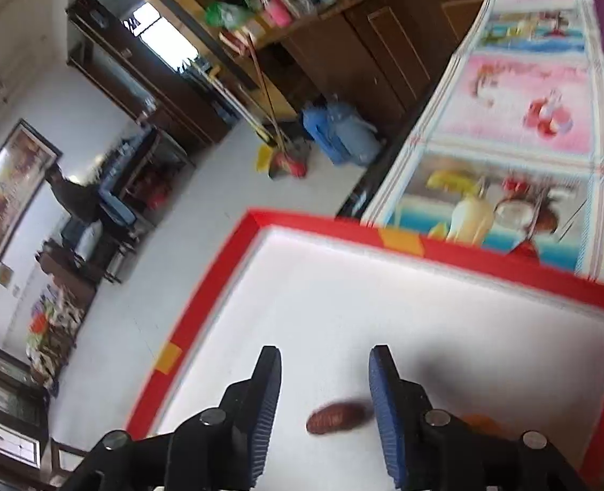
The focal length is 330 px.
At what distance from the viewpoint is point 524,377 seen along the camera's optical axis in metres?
0.11

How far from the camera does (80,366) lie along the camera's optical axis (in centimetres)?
283.6

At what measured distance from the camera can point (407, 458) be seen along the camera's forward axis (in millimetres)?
63

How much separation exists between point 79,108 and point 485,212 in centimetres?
534.4

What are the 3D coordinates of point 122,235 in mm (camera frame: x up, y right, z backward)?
(149, -1974, -3233)

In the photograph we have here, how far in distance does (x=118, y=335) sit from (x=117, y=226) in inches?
50.54

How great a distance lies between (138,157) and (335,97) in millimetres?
2580

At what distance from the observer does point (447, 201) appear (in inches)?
7.73

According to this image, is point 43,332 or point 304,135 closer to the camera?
point 304,135

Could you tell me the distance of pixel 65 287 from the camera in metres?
3.38

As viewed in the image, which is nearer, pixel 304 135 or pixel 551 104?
pixel 551 104

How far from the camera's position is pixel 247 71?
70.27 inches

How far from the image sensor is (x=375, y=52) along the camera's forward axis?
3.832 ft

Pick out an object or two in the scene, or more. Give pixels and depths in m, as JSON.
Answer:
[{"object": "red-brown date", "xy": [331, 417], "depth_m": 0.142}]

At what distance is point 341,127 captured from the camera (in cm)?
143.9

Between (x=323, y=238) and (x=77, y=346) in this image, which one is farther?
(x=77, y=346)

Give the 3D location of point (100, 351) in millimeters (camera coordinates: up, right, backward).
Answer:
(-951, -1939, -2596)

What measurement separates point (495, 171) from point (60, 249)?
4.61 meters
